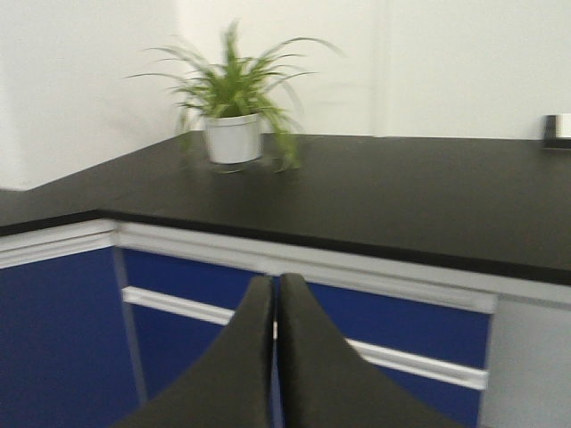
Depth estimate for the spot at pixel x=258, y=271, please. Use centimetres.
83.5 centimetres.
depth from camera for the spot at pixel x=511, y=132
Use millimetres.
1222 millimetres.
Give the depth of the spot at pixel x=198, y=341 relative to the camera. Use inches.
38.6 inches.
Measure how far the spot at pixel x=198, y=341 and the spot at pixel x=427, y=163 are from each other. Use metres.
0.667 metres.
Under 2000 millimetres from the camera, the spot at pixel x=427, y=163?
Yes.
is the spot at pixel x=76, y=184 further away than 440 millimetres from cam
Yes.
